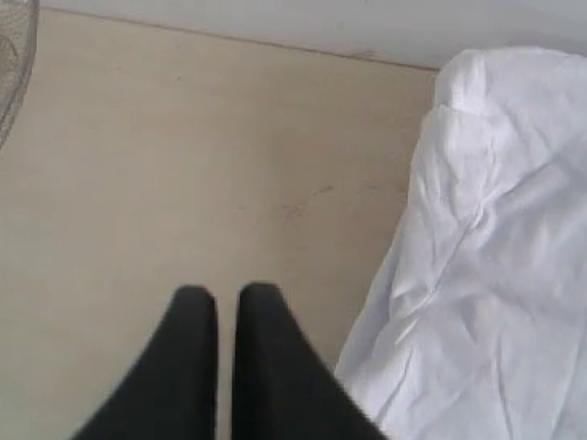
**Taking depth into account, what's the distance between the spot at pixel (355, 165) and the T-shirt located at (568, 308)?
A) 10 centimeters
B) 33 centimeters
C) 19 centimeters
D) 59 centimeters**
C

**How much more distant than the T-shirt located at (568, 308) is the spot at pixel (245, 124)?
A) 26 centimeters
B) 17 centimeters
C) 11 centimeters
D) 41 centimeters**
B

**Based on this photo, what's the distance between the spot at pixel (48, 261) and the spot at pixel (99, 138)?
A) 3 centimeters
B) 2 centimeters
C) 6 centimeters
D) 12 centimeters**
D

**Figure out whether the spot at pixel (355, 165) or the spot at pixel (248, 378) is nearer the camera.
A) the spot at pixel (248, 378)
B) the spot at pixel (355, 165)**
A

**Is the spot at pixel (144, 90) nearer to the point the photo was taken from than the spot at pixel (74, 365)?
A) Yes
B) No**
B

